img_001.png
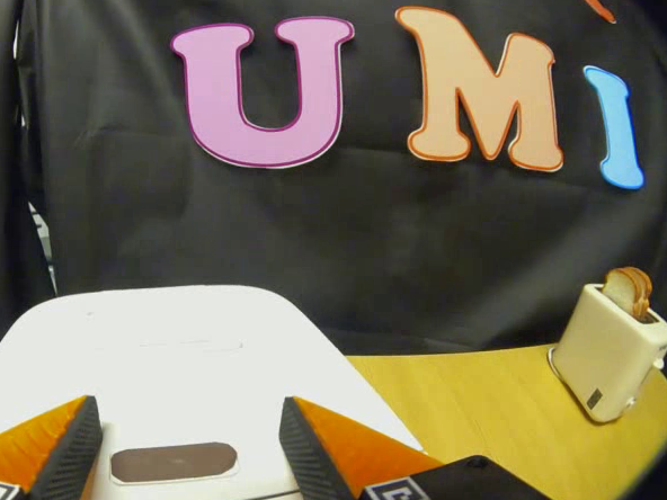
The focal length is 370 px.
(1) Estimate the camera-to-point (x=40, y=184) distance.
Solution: Looks like 44.8 cm.
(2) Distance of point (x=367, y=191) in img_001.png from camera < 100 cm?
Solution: yes
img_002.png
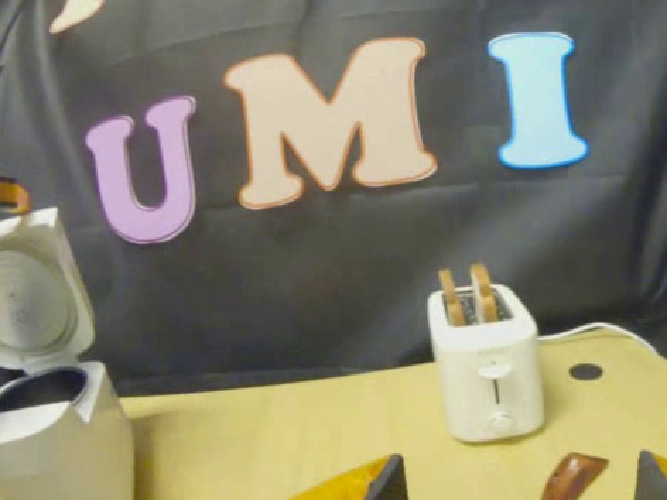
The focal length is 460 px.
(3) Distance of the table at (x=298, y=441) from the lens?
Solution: The depth is 60.9 cm.
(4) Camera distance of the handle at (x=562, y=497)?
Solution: Its depth is about 22.2 cm.
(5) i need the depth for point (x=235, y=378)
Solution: The camera is 92.5 cm from point (x=235, y=378).
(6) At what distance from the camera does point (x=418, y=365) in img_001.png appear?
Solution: The camera is 56.6 cm from point (x=418, y=365) in img_001.png.
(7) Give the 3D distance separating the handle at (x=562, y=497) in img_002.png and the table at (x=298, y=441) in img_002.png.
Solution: Around 45.2 cm, point to point.
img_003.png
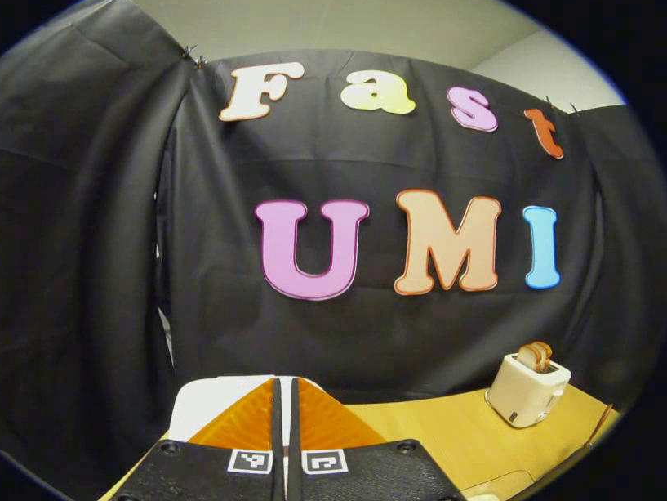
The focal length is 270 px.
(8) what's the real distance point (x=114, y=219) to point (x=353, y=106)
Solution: Estimated: 77.3 cm.
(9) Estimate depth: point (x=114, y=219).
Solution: Looks like 45.3 cm.
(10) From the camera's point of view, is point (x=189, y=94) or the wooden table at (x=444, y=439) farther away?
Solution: The more distant is point (x=189, y=94).
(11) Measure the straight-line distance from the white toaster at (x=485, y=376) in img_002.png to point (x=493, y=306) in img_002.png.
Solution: approx 12.5 cm
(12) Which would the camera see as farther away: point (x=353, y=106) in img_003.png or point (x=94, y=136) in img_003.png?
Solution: My answer is point (x=353, y=106) in img_003.png.
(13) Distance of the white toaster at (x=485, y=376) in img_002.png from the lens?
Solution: 47.7 cm or so.
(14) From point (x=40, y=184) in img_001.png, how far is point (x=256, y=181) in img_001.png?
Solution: 37.9 cm
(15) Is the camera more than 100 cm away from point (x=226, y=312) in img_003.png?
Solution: no
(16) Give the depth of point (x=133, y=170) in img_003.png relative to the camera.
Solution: Somewhere near 50.5 cm.
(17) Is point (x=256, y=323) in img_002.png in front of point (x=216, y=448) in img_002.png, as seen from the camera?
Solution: no
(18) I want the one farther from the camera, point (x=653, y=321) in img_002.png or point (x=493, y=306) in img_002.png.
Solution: Point (x=653, y=321) in img_002.png lies farther out.
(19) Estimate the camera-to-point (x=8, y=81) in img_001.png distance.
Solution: Somewhere near 34.5 cm.
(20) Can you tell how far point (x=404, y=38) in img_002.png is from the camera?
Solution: 76.3 cm.
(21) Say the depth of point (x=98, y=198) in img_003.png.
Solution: About 39.3 cm from the camera.
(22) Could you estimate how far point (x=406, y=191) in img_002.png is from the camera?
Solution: 81.9 cm.
